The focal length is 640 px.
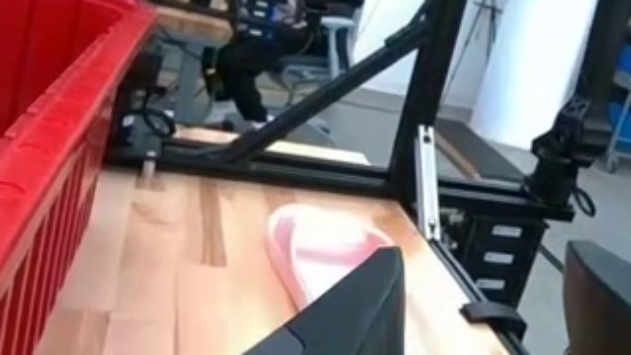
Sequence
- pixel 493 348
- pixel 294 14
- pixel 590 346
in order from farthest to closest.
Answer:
pixel 294 14 > pixel 493 348 > pixel 590 346

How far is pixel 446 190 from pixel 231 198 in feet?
0.996

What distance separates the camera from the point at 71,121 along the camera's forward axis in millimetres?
254

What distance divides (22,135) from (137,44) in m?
0.212

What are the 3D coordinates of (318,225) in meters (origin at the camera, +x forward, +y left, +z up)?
(0.646, -0.006, -0.048)

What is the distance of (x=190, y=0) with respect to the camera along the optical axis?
236.5 cm

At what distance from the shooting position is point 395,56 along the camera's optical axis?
78.3cm

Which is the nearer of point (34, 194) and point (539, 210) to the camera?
point (34, 194)

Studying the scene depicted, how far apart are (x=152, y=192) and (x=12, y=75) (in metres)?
0.189

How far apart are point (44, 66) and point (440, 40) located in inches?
17.10

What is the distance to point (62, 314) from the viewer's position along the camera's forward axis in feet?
1.624

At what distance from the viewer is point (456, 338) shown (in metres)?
0.561

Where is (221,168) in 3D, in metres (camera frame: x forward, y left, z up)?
(0.804, 0.108, 0.011)

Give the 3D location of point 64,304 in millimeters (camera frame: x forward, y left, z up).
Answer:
(508, 179, -93)

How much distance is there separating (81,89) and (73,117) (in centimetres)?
4.3

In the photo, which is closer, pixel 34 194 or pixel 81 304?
pixel 34 194

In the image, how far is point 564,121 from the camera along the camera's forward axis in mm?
867

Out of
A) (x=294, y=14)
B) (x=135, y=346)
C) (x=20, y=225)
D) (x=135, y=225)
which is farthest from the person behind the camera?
(x=294, y=14)

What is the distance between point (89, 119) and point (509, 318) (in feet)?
1.467

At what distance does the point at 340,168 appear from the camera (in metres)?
0.882

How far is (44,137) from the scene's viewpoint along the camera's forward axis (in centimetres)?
23.2

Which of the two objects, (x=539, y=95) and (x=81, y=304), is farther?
(x=539, y=95)

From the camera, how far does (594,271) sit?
0.283 feet
